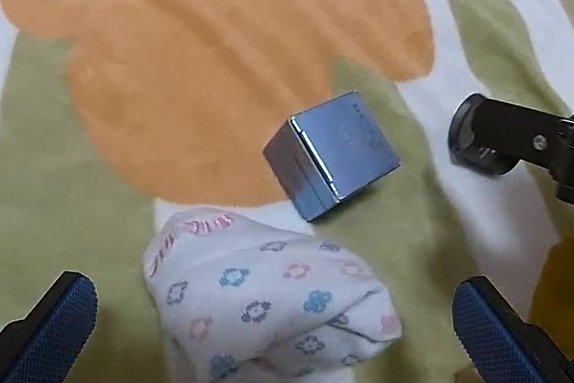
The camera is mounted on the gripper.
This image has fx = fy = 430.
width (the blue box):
4.7 cm.
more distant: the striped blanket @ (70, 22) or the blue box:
The striped blanket.
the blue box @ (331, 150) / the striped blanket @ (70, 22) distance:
15.2 cm.
